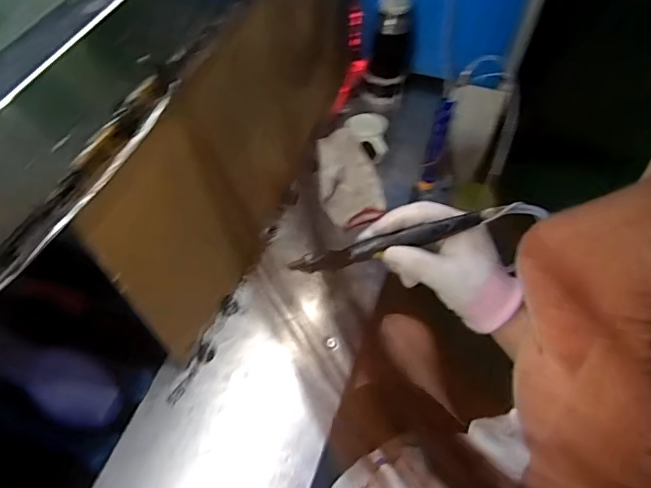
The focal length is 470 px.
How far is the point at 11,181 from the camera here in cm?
67.2

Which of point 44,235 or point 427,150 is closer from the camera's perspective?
point 44,235

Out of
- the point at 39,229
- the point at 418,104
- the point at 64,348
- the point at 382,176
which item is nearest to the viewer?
the point at 39,229

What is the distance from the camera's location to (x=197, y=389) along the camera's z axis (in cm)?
60.5

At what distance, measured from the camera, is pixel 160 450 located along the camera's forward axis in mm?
567

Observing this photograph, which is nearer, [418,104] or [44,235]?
[44,235]

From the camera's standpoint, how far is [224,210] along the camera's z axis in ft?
2.404

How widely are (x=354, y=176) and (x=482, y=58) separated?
43.4 cm

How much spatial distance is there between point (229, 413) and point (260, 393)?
4.5 cm

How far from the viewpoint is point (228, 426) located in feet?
1.886

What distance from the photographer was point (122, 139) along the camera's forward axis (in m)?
0.402

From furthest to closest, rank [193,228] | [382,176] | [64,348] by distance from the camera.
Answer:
[382,176] > [193,228] > [64,348]

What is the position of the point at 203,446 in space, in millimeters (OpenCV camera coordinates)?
(-145, 240, 564)

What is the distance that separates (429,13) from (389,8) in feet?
0.607

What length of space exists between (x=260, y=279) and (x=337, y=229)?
145 mm

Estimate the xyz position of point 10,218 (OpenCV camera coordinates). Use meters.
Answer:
(-0.443, -0.037, 0.667)

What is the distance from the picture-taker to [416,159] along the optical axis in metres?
0.845

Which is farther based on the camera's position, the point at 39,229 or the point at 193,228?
the point at 193,228

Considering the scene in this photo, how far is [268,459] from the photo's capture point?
561 millimetres

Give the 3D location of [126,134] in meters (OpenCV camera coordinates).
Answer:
(-0.170, -0.094, 0.405)

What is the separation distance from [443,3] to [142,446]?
0.914m

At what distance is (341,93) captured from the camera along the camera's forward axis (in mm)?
928

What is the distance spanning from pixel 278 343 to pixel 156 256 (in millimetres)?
233
